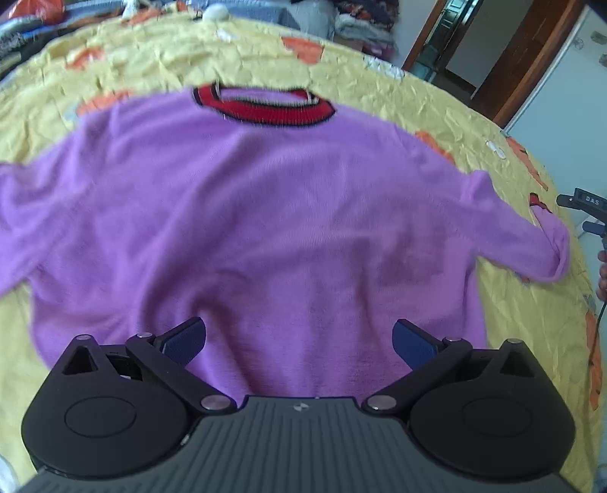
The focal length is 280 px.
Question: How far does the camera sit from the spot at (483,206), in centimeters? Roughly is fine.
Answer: 30

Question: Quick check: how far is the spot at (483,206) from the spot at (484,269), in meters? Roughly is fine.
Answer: 0.09

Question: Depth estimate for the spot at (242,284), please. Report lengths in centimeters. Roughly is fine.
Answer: 19

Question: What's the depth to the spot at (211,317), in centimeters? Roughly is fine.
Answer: 16

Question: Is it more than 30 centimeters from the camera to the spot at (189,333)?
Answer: No.

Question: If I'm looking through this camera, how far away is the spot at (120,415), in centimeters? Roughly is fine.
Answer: 5

